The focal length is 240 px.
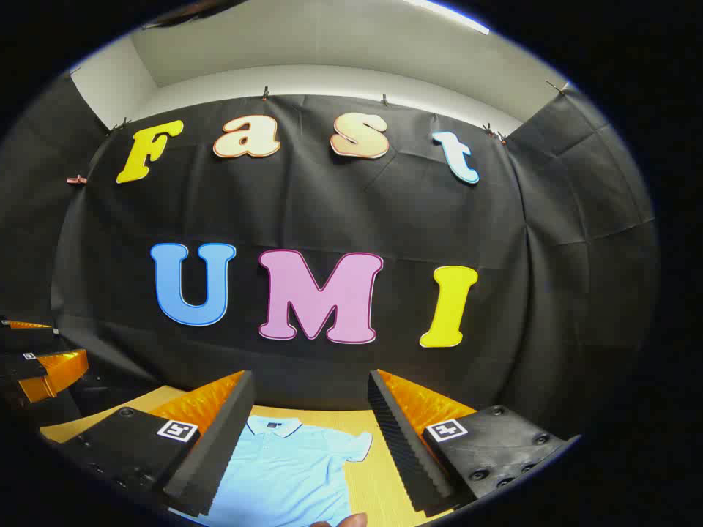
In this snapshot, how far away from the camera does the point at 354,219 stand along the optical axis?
0.69m

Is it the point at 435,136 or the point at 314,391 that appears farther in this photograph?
the point at 435,136

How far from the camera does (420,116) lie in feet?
2.62

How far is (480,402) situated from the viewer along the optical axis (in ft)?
2.45

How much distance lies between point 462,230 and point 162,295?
3.342 ft

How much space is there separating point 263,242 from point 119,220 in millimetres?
560

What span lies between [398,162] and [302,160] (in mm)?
327

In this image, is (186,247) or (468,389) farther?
(468,389)

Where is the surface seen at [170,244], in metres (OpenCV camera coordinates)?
(-0.543, -0.071, 0.556)

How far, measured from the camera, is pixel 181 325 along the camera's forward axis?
22.33 inches

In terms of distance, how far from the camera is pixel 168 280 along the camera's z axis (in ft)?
1.81

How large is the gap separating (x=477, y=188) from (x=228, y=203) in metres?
0.89

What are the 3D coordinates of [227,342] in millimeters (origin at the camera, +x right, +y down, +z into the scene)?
(-365, 275, 598)

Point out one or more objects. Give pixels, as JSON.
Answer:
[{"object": "shirt", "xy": [288, 472]}]

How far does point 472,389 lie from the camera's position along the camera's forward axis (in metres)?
0.74

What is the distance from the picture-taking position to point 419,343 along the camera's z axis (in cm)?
69.9

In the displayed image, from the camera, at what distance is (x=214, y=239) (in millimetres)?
599
